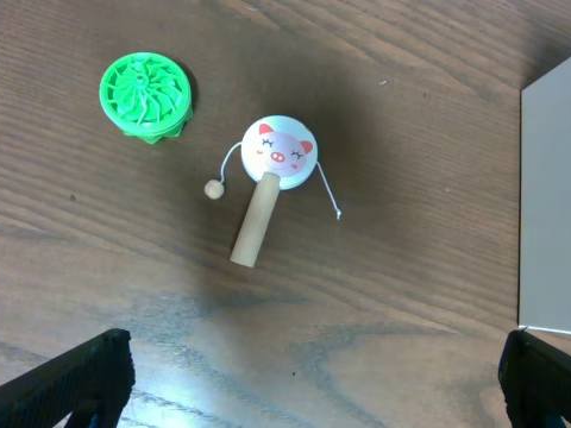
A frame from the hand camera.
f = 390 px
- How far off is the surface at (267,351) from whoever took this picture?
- From where the picture was taken, the surface at (267,351) is about 23.8 centimeters away.
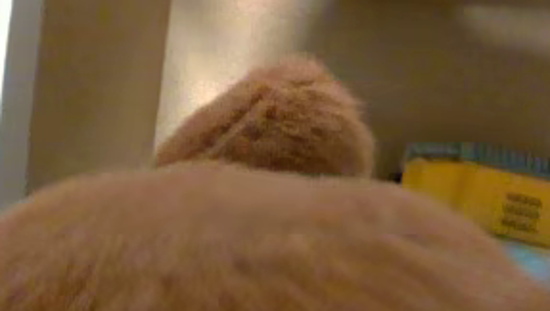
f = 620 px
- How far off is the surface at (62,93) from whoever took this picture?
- From where the picture was taken, the surface at (62,93) is about 13.1 centimeters away.
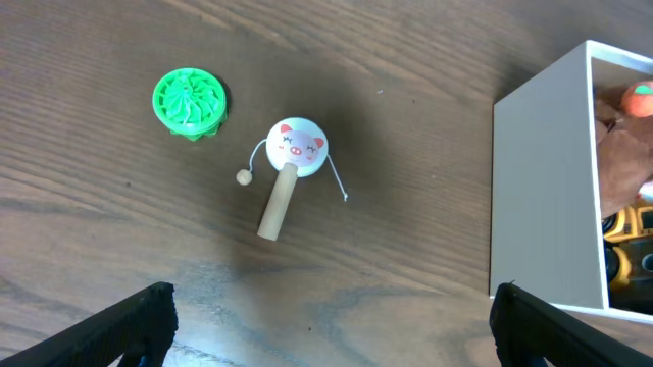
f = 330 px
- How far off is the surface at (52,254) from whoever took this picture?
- From where the picture was taken, the surface at (52,254) is about 22.3 centimeters away.
